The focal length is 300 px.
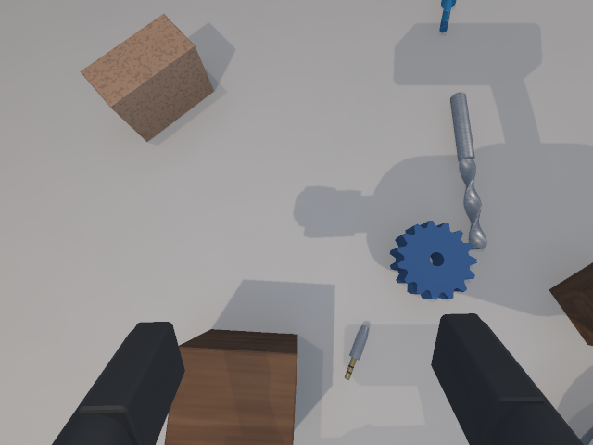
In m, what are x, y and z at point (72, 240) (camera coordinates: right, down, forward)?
(-0.161, 0.013, 0.213)

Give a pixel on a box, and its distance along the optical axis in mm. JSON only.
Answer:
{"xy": [151, 77], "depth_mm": 187}

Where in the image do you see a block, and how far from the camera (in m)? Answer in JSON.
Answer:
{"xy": [235, 389], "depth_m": 0.139}

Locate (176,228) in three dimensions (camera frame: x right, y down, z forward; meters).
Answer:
(-0.087, 0.004, 0.215)

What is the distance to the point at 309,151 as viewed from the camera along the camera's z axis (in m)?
0.227

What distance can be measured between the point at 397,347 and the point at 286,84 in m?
0.212

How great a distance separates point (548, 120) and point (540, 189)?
0.058 metres

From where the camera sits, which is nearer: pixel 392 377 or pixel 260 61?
pixel 392 377

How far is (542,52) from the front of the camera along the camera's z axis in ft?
0.800

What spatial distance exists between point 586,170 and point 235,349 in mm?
279

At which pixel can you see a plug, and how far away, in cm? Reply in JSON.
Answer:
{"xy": [357, 349], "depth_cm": 19.1}

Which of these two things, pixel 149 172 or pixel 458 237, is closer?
pixel 458 237

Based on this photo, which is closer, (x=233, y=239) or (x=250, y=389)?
(x=250, y=389)

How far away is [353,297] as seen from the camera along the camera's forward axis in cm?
20.4

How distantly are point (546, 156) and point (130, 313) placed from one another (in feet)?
1.066

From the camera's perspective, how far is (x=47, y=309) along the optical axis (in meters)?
0.203

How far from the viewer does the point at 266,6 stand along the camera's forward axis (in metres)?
0.254

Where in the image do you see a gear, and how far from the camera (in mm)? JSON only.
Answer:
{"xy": [443, 257], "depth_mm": 193}

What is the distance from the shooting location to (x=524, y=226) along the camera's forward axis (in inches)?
8.42

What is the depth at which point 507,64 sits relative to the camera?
9.51 inches

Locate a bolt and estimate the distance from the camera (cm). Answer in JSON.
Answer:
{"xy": [446, 14], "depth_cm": 24.2}

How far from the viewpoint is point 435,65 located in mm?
242
